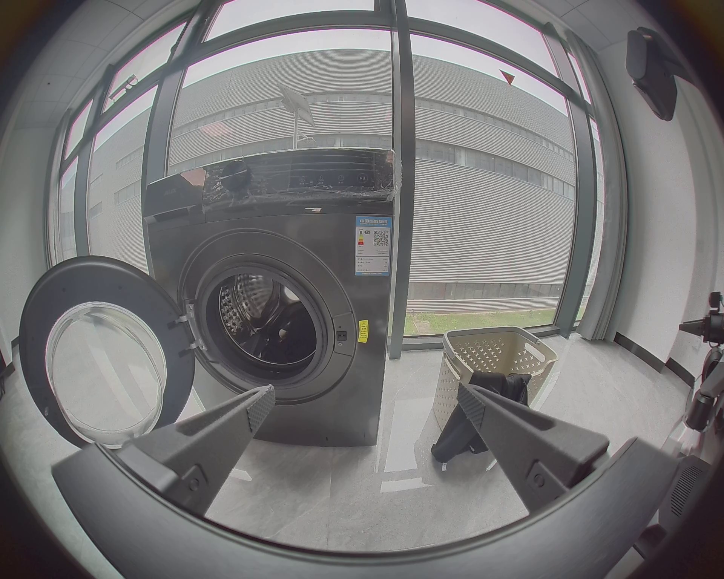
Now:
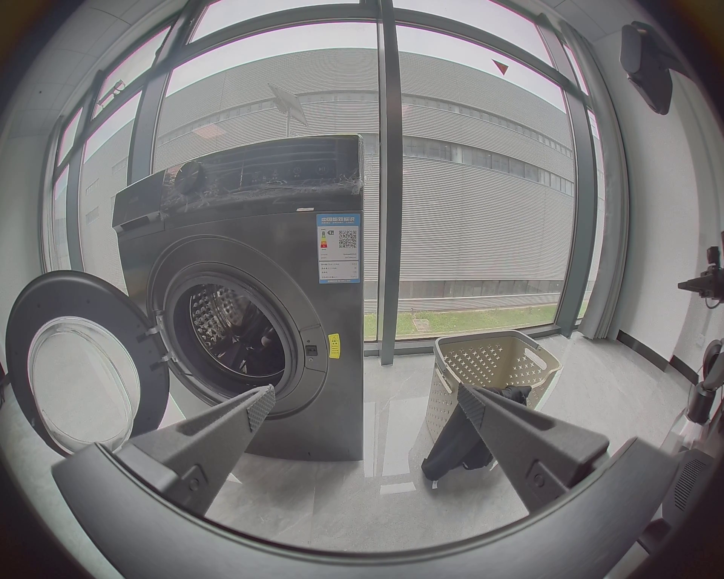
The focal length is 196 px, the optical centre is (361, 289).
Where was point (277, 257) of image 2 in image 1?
[318, 251]
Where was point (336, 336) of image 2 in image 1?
[365, 322]
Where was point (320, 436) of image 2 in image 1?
[339, 420]
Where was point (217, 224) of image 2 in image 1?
[262, 219]
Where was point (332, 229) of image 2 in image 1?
[368, 229]
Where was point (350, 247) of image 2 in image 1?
[383, 245]
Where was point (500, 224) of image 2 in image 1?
[503, 228]
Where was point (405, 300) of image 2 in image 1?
[413, 299]
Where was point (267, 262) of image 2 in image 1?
[308, 255]
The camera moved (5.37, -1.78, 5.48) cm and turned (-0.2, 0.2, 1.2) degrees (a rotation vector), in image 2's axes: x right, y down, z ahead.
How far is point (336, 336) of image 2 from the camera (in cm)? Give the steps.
Same point in image 1: (365, 322)
Lens distortion: small
Without the rotation = (365, 322) rotated by (0.2, -0.2, -1.2) degrees = (365, 321)
Shift in x = 365 − 336 = 29 px
Pixels from centre = 365 − 361 = 4 px
Depth = (focal length × move right − pixels from centre × move ahead) ÷ shift = (196 × 5.37 − 4 × 5.48) ÷ 29 = (1052.52 − 21.92) ÷ 29 = 1030.6 ÷ 29 = 35.5 cm
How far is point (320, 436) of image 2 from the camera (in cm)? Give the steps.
Same point in image 1: (339, 420)
Lens distortion: too large to triangulate
Depth by eye ≈ 44.3 cm
